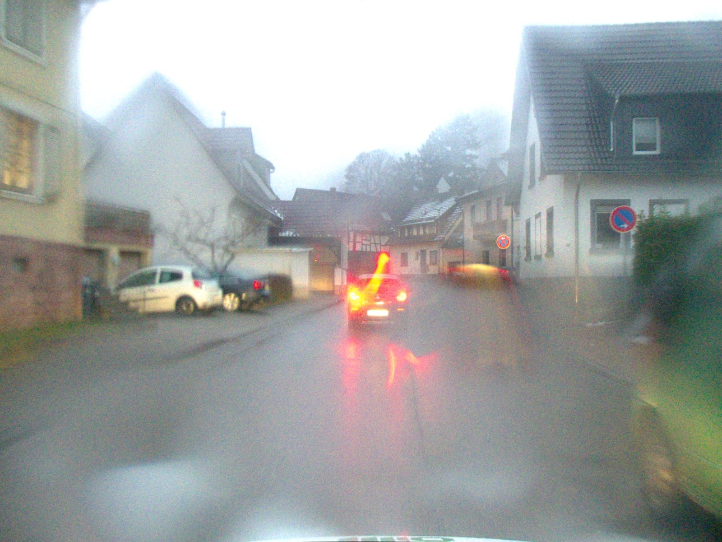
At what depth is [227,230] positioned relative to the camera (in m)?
33.7

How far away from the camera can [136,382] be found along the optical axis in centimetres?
945

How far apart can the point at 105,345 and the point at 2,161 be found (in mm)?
3912

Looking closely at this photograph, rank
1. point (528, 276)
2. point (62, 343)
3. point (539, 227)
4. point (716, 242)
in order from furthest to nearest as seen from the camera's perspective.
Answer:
1. point (528, 276)
2. point (539, 227)
3. point (62, 343)
4. point (716, 242)

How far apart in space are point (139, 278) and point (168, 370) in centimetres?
1063

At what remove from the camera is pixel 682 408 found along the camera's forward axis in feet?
14.3

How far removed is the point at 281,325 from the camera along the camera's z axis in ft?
67.2

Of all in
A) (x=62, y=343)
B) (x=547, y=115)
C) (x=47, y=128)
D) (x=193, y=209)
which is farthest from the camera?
(x=193, y=209)

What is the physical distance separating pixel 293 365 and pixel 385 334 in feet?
23.5

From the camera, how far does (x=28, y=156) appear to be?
599 inches

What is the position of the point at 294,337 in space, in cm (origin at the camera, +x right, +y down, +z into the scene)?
(-153, 146, 1685)

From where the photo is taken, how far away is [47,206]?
1541 cm

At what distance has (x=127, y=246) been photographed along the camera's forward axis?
79.5 feet

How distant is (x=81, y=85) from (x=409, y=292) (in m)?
9.08

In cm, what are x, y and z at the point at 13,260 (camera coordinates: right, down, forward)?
(-681, -19, 1425)

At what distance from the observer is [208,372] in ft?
34.2

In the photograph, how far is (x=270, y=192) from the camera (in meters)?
50.8

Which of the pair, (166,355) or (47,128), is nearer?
(166,355)

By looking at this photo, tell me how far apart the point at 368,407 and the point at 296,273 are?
25.7 m

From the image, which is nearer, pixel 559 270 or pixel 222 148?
pixel 559 270

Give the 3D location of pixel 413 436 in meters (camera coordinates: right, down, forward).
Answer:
(0.50, 1.50, 6.94)

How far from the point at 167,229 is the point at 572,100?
741 inches

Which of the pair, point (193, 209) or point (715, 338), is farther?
point (193, 209)
